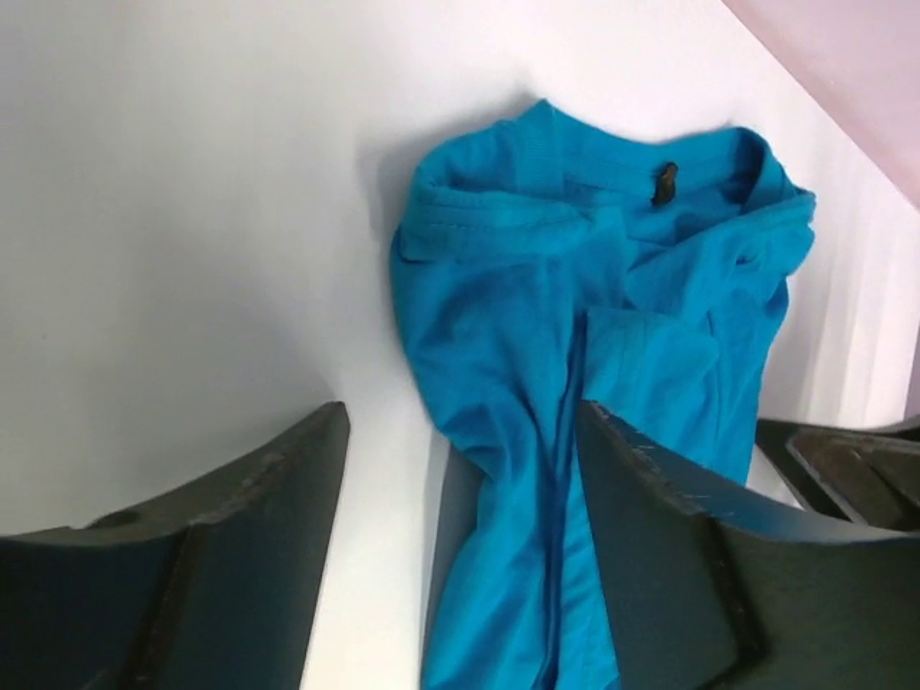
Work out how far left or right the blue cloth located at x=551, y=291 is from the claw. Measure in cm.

right: 3.1 cm

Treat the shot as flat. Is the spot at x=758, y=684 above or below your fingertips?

below

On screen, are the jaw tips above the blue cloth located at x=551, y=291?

no

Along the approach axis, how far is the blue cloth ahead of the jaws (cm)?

4.9 cm

